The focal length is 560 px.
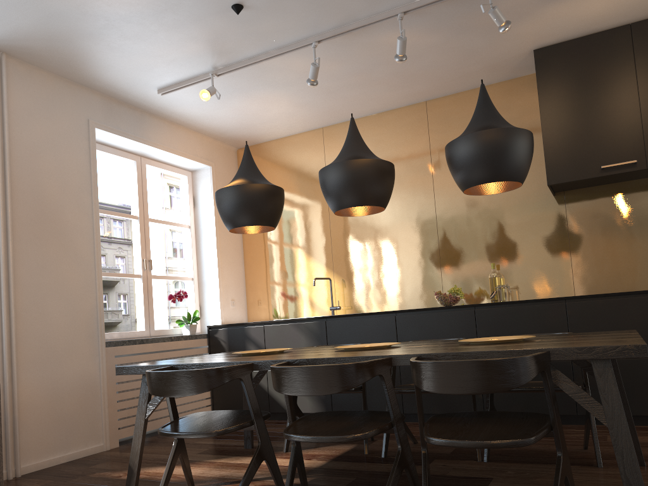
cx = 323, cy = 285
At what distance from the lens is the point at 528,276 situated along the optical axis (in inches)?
184

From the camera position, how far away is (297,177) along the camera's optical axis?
5741 millimetres

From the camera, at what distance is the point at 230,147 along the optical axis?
5991 mm

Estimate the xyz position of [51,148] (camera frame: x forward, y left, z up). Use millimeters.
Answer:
(4038, 1966, 986)

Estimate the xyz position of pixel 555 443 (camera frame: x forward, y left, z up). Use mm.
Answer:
(2018, -836, -573)

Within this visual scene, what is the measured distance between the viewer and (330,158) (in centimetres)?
557

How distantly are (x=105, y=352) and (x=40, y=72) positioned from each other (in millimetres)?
2092

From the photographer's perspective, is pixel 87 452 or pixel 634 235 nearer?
pixel 87 452

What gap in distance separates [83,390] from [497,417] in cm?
308

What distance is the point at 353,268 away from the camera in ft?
17.8

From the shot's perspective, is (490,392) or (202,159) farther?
(202,159)

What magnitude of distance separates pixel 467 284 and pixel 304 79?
2212 mm

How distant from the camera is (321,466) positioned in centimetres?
325

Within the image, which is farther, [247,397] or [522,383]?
[247,397]

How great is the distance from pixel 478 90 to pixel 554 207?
48.9 inches

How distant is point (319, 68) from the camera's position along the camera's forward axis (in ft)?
12.8

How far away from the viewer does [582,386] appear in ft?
9.52

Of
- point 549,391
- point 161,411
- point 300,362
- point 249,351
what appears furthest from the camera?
point 161,411

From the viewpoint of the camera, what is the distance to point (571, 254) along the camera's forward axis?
4.53m

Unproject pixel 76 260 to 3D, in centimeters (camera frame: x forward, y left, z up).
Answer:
(413, 183, 18)

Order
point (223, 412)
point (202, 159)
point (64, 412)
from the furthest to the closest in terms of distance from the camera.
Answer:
point (202, 159) > point (64, 412) > point (223, 412)

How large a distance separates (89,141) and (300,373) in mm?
3133

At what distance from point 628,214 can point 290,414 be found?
10.9ft
